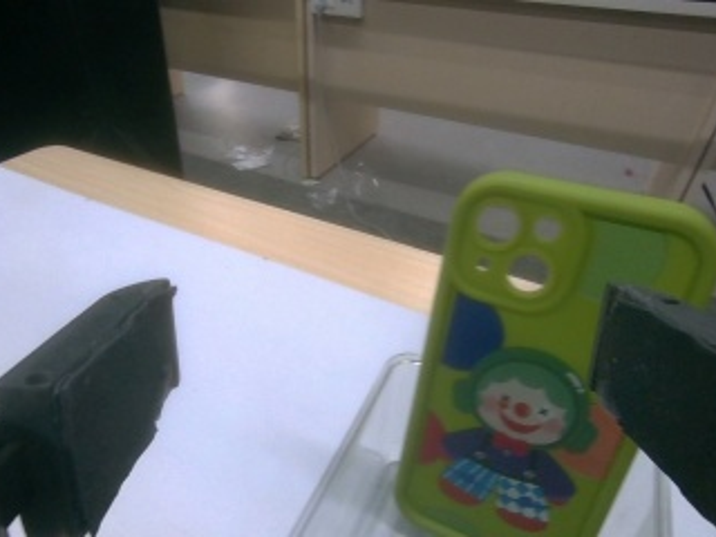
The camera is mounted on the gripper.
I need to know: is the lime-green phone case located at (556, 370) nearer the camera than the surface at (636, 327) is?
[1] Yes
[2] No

[2] No

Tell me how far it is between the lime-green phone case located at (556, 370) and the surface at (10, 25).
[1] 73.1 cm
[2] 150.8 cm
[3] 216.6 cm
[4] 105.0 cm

[2] 150.8 cm

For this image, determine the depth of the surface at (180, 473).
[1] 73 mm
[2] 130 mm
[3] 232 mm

[3] 232 mm

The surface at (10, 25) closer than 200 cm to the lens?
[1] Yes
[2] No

[1] Yes

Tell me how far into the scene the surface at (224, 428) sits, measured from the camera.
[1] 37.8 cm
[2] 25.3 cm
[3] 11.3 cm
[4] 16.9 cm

[2] 25.3 cm

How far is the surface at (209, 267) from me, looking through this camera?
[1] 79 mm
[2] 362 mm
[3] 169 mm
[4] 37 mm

[2] 362 mm

